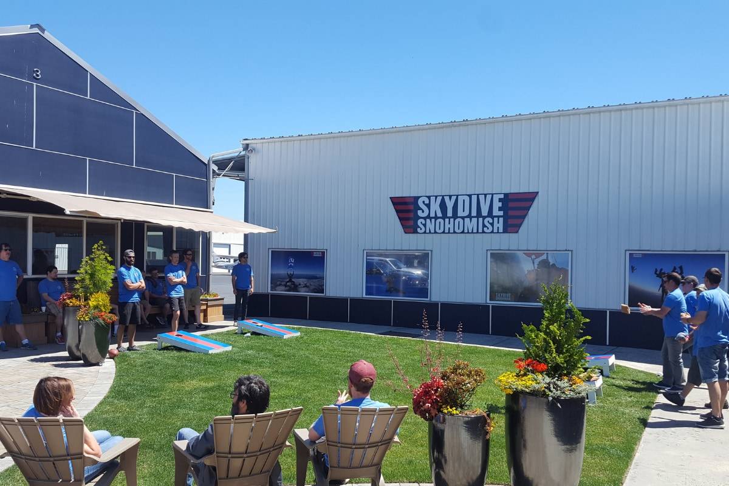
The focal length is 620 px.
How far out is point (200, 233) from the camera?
1535 cm

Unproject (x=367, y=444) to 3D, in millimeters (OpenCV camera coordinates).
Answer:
(21, 1298, 4012)

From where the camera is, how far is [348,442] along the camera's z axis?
13.0ft

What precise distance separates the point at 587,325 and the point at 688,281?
425 cm

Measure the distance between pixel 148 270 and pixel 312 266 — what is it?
3.97 m

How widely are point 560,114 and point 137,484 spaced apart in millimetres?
10877

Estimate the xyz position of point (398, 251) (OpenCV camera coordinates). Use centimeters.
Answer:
(79, 21, 1459)

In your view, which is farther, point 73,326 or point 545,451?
point 73,326

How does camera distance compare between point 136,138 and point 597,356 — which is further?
point 136,138

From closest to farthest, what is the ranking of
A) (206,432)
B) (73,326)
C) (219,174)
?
1. (206,432)
2. (73,326)
3. (219,174)

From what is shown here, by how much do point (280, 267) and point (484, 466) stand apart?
12.3m

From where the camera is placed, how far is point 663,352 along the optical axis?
795 centimetres

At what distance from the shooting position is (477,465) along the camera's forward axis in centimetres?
417

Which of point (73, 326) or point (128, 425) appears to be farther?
point (73, 326)

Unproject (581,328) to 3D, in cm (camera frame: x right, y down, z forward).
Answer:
(157, 62, 454)

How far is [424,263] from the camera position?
14.3 metres

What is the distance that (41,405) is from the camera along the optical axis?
3.75 m

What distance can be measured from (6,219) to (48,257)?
1061 millimetres

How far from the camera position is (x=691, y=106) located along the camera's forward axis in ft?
37.9

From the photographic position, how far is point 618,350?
11.8 meters

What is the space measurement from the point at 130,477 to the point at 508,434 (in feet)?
8.43

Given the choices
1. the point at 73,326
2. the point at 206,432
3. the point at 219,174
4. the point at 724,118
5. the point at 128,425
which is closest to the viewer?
the point at 206,432

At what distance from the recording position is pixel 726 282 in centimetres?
1114
